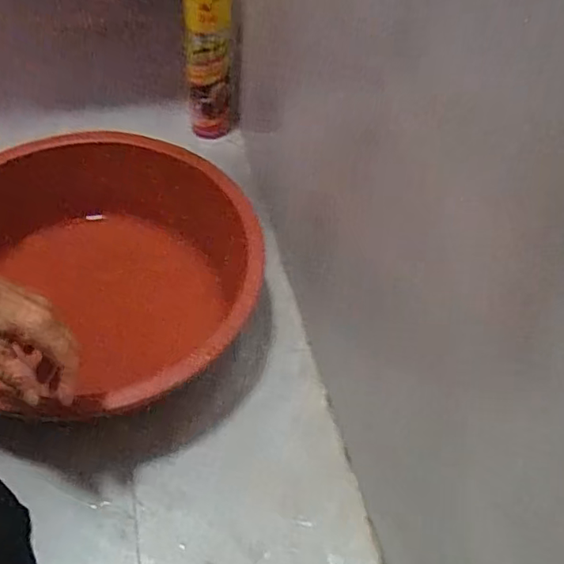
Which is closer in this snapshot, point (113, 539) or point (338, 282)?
point (113, 539)

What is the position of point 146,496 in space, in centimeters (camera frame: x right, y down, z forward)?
(-14.1, 22.3, 57.0)

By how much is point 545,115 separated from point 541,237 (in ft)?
0.76

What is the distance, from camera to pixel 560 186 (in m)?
0.84

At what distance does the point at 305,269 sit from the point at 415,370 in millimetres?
288

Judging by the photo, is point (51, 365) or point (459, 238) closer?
point (51, 365)

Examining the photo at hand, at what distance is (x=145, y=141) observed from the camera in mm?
710

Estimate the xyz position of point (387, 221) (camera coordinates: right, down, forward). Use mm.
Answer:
(175, -100, 983)

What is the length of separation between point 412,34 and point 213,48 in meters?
0.28

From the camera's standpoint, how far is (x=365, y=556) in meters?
0.55

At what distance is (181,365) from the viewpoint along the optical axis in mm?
520

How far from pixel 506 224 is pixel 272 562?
24.78 inches

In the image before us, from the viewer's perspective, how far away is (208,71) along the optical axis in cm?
84.8

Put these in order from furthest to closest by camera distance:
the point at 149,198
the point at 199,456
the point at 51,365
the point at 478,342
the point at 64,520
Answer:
the point at 478,342, the point at 149,198, the point at 199,456, the point at 64,520, the point at 51,365

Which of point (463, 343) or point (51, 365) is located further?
point (463, 343)

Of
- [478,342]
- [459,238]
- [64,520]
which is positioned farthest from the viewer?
[478,342]

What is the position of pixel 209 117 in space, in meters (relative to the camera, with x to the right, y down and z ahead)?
(-0.119, -0.262, 0.910)

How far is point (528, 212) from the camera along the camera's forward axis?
900 millimetres

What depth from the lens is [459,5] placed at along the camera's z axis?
616mm

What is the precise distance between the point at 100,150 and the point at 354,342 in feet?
2.04

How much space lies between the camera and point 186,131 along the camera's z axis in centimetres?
94.2

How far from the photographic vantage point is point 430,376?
1103mm

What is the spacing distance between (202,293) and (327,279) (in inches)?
14.12
